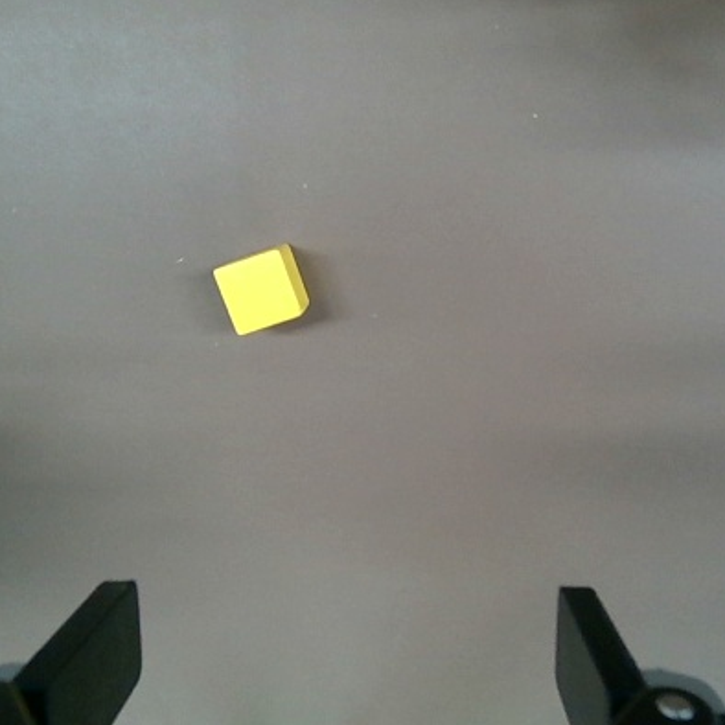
> Measure how far the block at x=264, y=295 is from the gripper's fingertips. Give it in centimetres. Use a full sentence.
From the fingertips, the distance to the block at x=264, y=295 comes to 35.5 centimeters.
